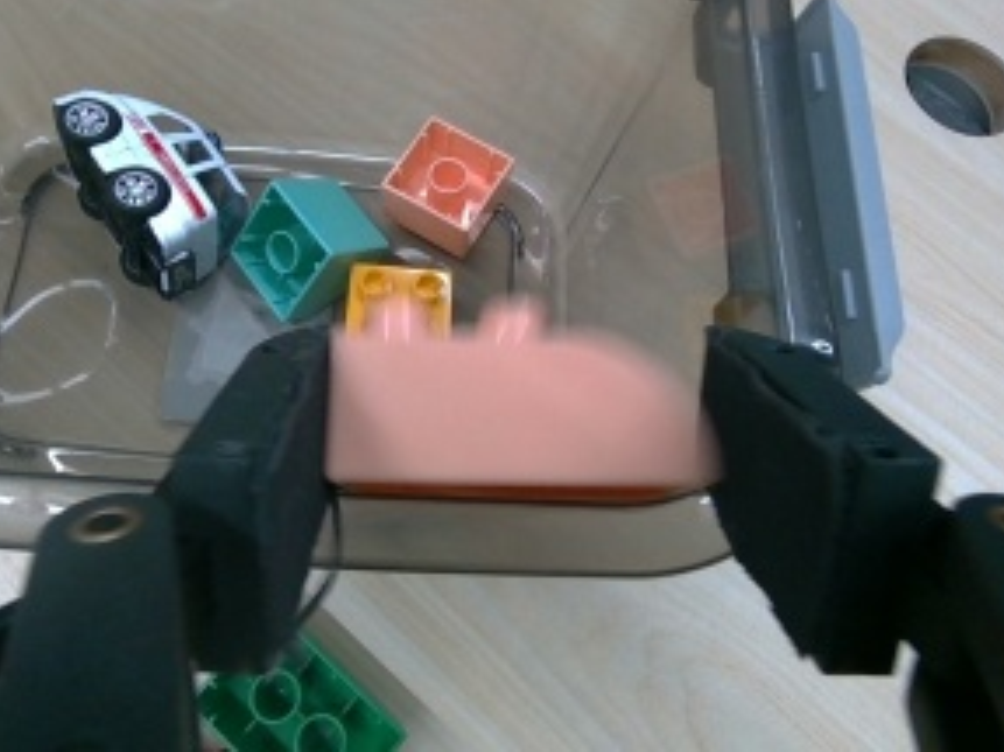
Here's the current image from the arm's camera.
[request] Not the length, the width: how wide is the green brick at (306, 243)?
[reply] 4.2 centimeters
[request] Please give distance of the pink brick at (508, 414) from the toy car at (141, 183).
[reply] 16.3 centimeters
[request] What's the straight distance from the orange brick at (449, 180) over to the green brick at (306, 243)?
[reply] 5.1 centimeters
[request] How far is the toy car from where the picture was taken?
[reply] 21.3 centimeters
